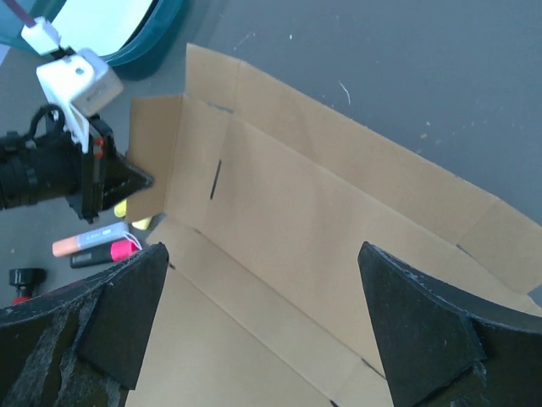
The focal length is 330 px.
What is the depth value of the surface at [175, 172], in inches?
17.0 inches
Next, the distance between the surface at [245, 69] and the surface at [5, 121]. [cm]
53.6 centimetres
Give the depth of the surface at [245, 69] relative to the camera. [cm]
33.0 centimetres
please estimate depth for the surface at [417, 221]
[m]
0.296 metres
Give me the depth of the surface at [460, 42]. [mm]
460 millimetres
